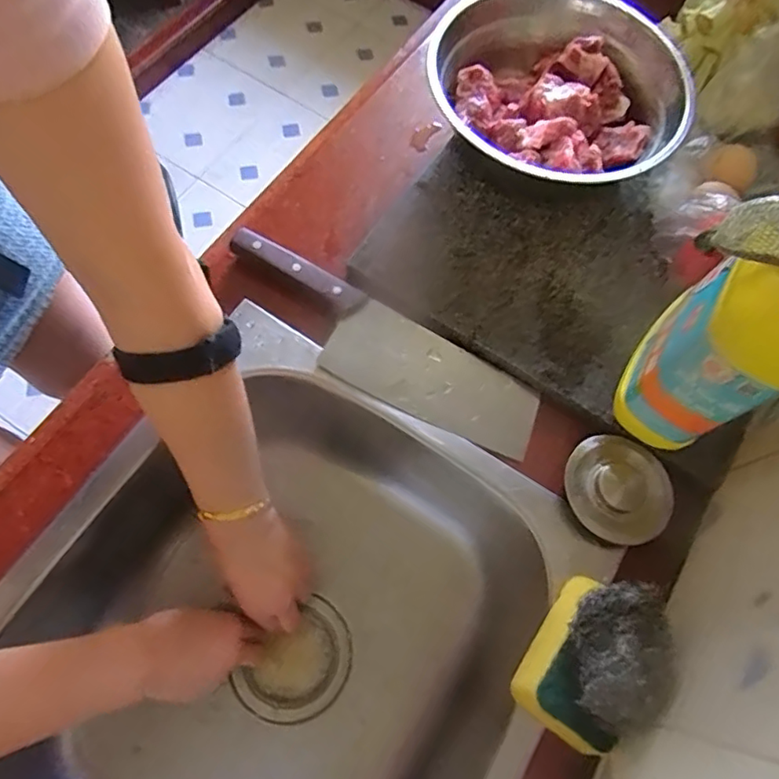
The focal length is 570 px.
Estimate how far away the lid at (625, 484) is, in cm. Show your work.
Edge pixels: (618, 436), (618, 545)
Physical size ≈ 8.3 cm
Apparent size = 545 - 436 = 109 px
Depth = focal length * physical size / apparent size = 570 * 8.3 / 109 = 43.4 cm
